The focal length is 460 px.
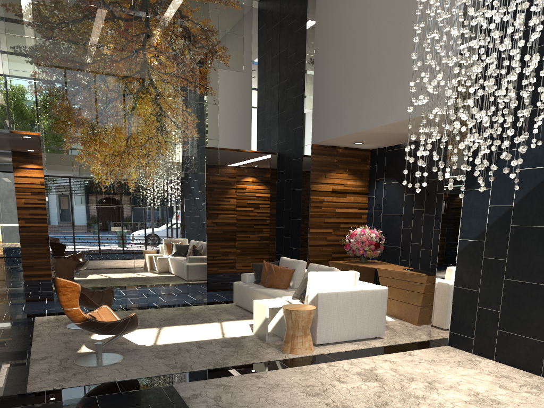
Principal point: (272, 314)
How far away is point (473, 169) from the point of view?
5124 mm

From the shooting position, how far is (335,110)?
7425 mm

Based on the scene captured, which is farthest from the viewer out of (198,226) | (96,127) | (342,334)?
(198,226)

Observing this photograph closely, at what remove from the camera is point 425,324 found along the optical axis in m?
6.72

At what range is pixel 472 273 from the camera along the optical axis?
5.24 metres

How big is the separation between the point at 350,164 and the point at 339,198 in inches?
26.0

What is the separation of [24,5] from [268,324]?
5594 millimetres

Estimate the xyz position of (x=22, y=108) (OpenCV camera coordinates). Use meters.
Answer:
(-3.58, -2.95, 6.57)

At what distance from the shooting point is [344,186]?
8.60m

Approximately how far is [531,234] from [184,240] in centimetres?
611

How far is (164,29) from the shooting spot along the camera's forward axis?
7167 millimetres

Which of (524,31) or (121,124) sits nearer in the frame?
(524,31)

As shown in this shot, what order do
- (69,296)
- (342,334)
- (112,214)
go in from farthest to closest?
(112,214) → (342,334) → (69,296)

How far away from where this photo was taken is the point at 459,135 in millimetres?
5264

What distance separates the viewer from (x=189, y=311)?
24.3 ft

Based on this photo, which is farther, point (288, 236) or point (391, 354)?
point (288, 236)

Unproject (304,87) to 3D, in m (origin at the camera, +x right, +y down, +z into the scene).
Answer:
(0.58, -4.07, 8.24)

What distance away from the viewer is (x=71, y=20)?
6.62 meters

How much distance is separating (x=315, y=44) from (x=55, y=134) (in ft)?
14.8

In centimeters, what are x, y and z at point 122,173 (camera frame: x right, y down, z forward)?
(-238, -224, 731)

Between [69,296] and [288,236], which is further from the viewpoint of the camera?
[288,236]

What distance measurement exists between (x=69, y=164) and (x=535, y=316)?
6.60 meters

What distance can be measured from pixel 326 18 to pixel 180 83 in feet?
8.54
